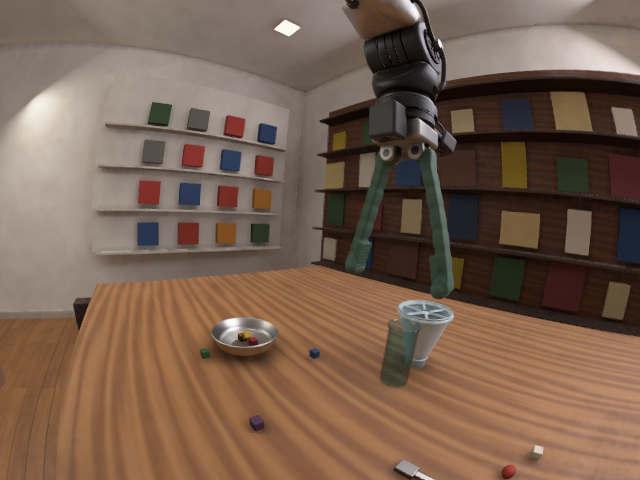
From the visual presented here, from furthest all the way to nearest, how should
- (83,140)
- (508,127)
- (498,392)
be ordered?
(83,140) → (508,127) → (498,392)

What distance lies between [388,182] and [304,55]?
72.50 inches

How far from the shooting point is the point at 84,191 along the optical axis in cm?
170.7

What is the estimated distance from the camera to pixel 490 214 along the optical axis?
4.731ft

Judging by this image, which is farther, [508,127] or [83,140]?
[83,140]

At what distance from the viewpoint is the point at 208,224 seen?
8.177ft

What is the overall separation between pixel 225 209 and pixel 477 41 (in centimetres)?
314.1

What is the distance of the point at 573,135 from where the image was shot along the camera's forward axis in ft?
2.77

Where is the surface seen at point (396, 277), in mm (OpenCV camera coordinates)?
(645, 316, 2036)

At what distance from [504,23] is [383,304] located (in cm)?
259.2

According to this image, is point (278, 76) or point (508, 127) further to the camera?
point (278, 76)

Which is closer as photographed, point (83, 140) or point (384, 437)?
point (384, 437)

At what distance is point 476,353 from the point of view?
0.52 m

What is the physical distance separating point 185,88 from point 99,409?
2.84 metres

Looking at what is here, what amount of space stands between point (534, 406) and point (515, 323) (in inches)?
19.53

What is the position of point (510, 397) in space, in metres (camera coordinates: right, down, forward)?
(0.380, 0.314, 0.328)

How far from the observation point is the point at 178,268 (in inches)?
99.46

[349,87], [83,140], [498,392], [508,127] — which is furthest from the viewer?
[349,87]

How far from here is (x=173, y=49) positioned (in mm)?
1950

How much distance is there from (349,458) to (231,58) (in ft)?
11.31

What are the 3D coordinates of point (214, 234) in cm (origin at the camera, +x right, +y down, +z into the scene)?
(-114.0, -5.9, 255.1)

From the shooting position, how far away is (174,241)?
2257mm

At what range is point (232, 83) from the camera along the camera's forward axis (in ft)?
8.63
